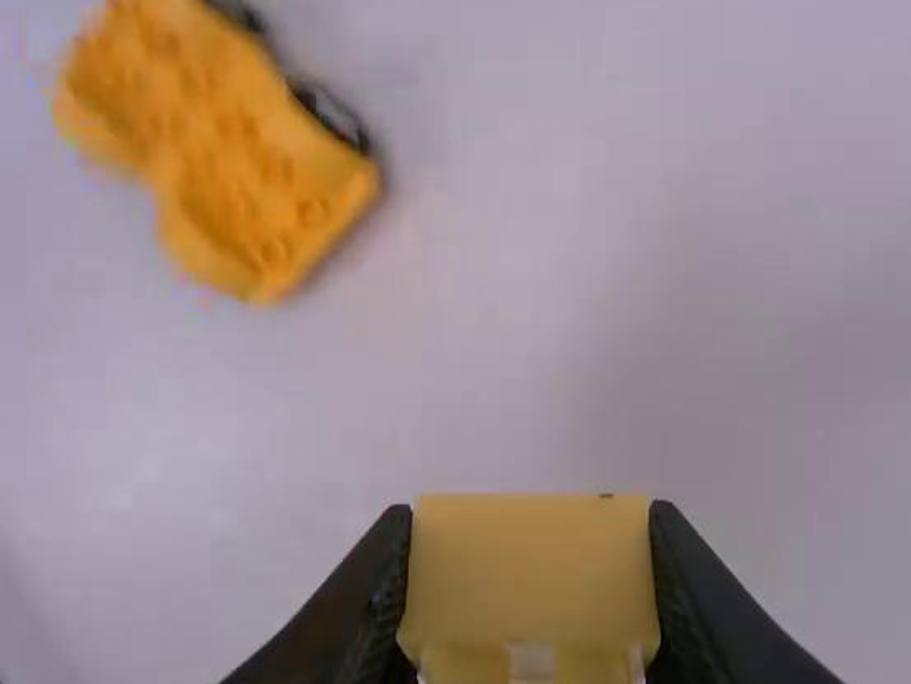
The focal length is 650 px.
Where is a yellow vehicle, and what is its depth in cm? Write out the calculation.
Pixel: (257, 167)
Endpoints: (98, 13), (326, 251)
Span in the image = sqrt((326 - 98)**2 + (251 - 13)**2) = 330 px
True span ~ 9.3 cm
Depth = focal length * true span / span in the image = 650 * 9.3 / 330 = 18.3 cm
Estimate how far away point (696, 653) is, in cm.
6.4
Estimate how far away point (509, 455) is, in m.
0.193
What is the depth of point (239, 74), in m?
0.173
